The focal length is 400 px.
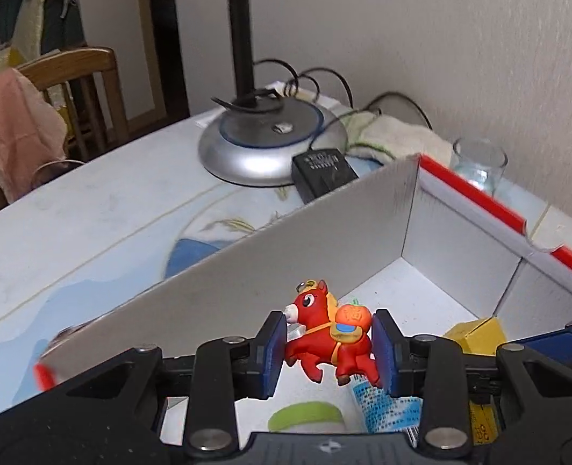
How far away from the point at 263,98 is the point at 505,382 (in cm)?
48.1

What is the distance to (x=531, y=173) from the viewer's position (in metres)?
0.46

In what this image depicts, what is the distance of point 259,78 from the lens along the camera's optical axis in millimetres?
788

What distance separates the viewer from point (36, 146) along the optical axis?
2.829 ft

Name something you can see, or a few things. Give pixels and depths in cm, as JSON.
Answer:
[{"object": "red toy horse", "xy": [328, 340], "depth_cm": 14.2}, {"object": "open cardboard box", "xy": [462, 237], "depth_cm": 27.3}]

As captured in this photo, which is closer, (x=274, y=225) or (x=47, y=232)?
(x=274, y=225)

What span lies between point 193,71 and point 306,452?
1055 millimetres

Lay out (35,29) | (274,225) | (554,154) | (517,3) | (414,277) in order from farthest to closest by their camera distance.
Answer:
(35,29), (554,154), (517,3), (414,277), (274,225)

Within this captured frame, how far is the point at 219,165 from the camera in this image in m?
0.44

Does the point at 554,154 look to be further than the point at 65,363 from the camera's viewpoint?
Yes

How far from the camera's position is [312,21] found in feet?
2.01

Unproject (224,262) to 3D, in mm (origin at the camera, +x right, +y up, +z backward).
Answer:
(-33, -16, -217)

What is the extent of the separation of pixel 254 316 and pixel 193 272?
0.224 feet

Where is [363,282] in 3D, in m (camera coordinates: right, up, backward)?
(0.063, -0.042, -0.328)

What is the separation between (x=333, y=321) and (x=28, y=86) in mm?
994

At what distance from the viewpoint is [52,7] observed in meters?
1.39

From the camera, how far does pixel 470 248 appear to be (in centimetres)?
27.1

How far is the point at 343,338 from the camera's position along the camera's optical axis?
0.459 ft
